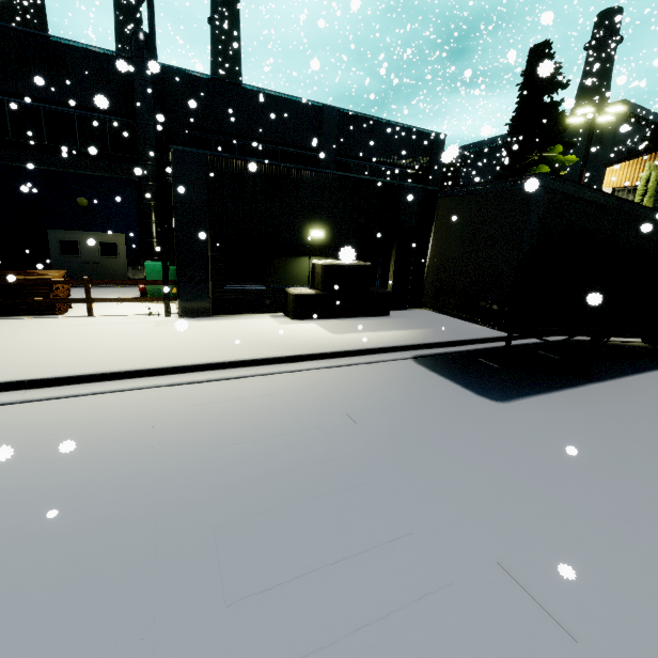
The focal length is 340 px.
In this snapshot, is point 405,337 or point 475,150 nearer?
point 405,337

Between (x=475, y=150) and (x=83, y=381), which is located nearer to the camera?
(x=83, y=381)

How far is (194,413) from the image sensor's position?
5.68m

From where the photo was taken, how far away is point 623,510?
4067 millimetres

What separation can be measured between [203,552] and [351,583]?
4.58ft

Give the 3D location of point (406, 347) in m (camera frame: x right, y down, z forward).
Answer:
(2.14, 0.51, 9.45)

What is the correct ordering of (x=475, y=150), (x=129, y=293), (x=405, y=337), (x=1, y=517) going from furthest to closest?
1. (x=475, y=150)
2. (x=129, y=293)
3. (x=405, y=337)
4. (x=1, y=517)

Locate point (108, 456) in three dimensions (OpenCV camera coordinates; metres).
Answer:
(-2.87, 1.66, 4.48)

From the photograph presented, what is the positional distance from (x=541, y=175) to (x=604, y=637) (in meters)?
6.21

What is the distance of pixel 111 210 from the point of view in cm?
1613

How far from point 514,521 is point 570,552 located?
0.53 metres

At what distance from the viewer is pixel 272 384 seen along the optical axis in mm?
7010

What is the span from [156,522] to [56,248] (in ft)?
56.5

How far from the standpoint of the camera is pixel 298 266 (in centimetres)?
1246

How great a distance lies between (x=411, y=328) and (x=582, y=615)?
888 cm

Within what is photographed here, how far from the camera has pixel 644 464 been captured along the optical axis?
5004 millimetres

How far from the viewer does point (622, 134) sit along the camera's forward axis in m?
30.9

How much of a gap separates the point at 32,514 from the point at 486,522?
4.76m

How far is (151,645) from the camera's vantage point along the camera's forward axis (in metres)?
2.49

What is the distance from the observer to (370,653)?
250 centimetres

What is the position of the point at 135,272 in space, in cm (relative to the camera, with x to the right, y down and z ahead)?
(-973, -282, 1717)

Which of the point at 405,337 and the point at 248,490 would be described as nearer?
the point at 248,490

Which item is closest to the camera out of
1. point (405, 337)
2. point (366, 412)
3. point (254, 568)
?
point (254, 568)
